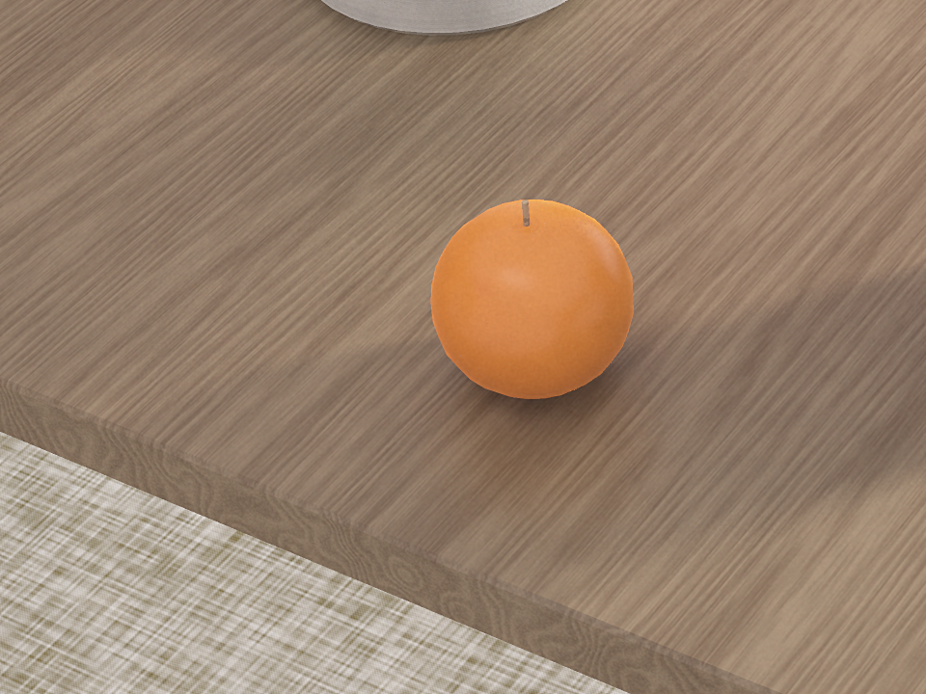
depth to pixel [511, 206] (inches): 44
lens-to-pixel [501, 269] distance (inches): 44
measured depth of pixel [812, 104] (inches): 50
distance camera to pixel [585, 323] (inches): 44
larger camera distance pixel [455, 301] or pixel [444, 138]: pixel [444, 138]
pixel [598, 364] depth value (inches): 44
